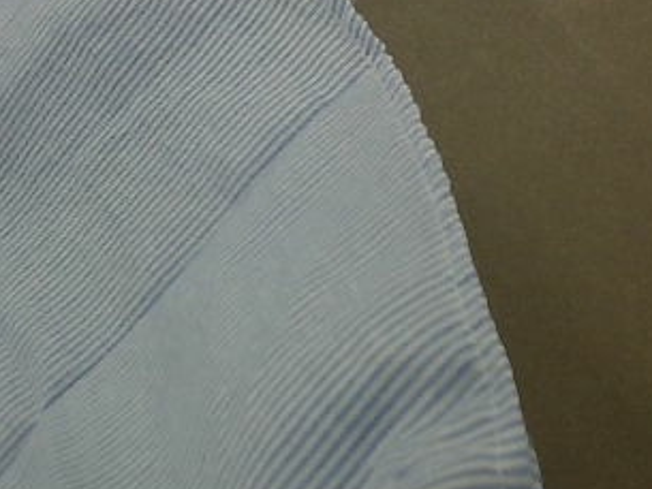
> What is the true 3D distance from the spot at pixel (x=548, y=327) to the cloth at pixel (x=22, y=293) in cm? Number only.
14.0
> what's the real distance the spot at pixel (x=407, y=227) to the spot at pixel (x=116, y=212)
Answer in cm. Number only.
9.1
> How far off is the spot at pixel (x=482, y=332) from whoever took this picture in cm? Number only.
19.6
